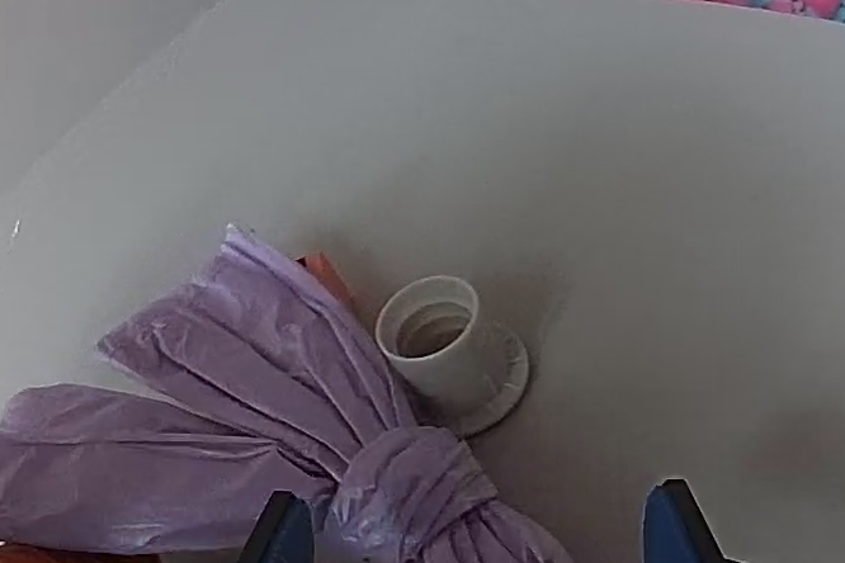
Q1. Find the true width of the small white cup.
A1. 2.3 centimeters.

Q2. Length of the small white cup (longest side)?
A2. 3.7 centimeters.

